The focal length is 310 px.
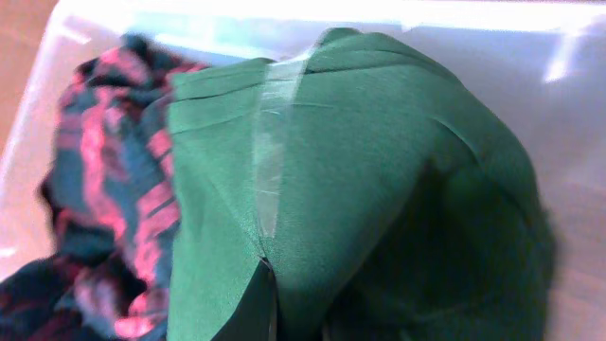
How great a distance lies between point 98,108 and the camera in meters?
0.212

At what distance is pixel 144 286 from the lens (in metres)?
0.222

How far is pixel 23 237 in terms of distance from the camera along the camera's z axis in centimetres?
27.9

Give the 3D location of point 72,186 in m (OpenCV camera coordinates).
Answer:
(-0.181, 0.013, 0.241)

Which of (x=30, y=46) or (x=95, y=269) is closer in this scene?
(x=95, y=269)

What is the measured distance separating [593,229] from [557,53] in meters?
0.103

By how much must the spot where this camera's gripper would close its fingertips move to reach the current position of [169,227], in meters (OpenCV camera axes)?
(-0.078, 0.000, 0.087)

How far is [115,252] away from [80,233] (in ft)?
0.159

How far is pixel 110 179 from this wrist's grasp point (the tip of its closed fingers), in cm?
17.3

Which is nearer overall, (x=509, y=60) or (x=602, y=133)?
(x=602, y=133)

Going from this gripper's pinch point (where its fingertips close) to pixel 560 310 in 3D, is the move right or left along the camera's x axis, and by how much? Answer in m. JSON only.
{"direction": "right", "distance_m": 0.143}

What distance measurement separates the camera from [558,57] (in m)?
0.181

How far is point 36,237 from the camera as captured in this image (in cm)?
28.5

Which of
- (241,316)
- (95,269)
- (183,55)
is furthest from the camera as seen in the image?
(183,55)

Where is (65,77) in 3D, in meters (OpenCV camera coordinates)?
(-0.207, -0.081, 0.268)

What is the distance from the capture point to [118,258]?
0.786ft

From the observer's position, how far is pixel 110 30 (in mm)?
276

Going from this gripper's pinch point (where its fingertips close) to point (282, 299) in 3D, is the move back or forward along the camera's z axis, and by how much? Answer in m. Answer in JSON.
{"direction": "back", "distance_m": 0.022}

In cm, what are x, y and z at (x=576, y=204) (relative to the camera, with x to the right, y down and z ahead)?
(15.5, 2.0, 17.1)

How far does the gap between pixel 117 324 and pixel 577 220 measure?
0.292 metres

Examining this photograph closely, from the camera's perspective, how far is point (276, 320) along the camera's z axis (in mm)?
65

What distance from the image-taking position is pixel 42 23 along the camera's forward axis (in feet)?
2.000

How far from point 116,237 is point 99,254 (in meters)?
0.034

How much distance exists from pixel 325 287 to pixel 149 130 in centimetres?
16.5

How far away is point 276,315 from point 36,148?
1.008ft

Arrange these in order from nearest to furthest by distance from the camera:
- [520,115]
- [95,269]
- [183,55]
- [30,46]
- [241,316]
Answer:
[241,316] < [520,115] < [95,269] < [183,55] < [30,46]
